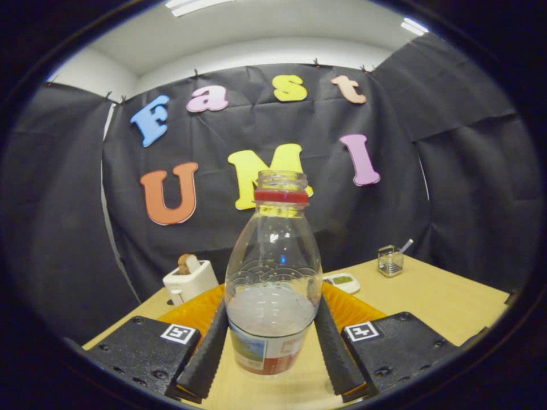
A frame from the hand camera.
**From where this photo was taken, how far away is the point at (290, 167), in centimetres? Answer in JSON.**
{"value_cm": 79.5}

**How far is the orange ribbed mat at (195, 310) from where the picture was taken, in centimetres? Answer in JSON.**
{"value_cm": 8.7}

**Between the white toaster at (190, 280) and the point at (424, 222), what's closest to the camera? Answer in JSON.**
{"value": "white toaster at (190, 280)"}

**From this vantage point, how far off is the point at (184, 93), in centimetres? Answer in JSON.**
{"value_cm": 79.8}

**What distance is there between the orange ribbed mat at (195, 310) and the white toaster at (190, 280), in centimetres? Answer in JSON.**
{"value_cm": 44.4}

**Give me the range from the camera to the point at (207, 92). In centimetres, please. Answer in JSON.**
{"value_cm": 81.3}

